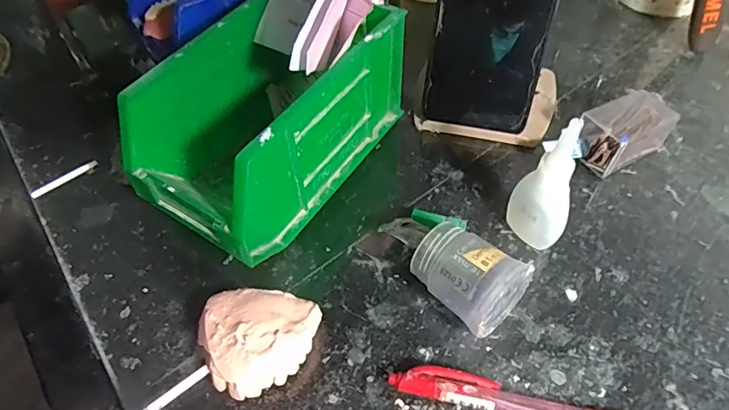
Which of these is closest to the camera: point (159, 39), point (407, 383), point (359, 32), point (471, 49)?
point (407, 383)

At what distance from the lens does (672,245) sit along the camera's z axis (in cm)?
29.5

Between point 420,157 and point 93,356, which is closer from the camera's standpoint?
point 93,356

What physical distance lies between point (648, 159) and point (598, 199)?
0.052 m

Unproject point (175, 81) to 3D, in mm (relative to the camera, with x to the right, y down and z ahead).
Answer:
(-113, -73, 278)

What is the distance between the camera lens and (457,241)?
0.826 ft

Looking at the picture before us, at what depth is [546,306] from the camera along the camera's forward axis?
273 millimetres

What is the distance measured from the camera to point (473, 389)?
0.776ft

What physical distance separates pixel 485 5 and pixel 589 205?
14.4 centimetres

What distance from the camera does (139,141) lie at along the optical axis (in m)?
0.274

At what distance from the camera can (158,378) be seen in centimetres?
25.5

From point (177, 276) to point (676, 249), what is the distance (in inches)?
11.88

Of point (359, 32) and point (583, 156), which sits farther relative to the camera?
point (583, 156)

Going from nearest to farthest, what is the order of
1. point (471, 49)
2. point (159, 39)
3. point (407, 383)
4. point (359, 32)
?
point (407, 383)
point (359, 32)
point (471, 49)
point (159, 39)

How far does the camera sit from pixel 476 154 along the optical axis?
0.345m

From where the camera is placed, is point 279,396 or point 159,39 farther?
point 159,39

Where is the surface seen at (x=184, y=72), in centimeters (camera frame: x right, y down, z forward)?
(-10.9, -8.0, 28.3)

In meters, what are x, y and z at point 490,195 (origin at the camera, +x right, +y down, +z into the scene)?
(0.083, -0.006, 0.321)

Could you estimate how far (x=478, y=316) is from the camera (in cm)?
23.7

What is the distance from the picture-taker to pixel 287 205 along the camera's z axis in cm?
29.0

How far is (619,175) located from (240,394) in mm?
273

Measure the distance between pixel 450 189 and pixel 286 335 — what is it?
0.490 ft

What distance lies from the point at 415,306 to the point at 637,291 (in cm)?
12.5
